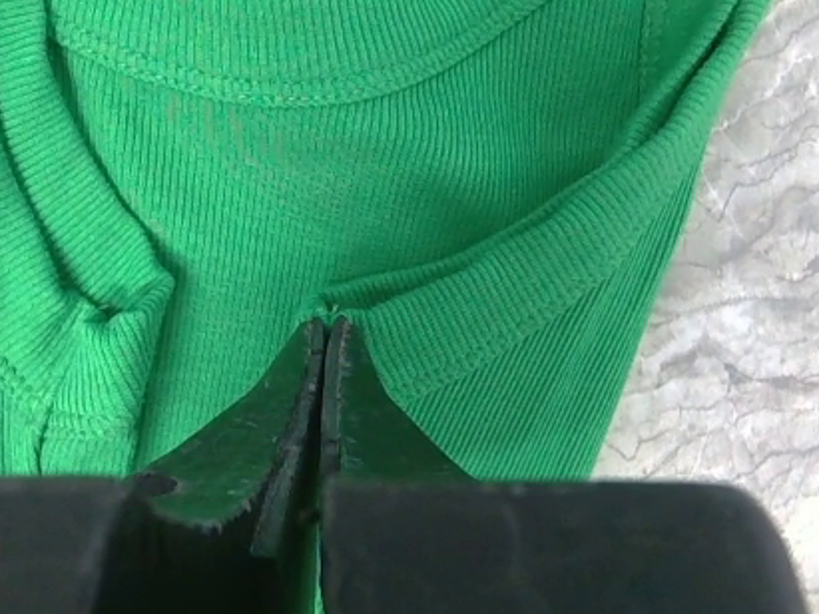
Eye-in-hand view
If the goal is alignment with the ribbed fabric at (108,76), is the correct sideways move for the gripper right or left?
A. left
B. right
A
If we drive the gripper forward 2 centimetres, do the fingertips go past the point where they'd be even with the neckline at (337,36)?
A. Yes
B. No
B
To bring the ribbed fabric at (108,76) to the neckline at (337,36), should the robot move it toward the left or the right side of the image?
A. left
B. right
B
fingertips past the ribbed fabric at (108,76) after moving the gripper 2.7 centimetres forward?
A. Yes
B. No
B
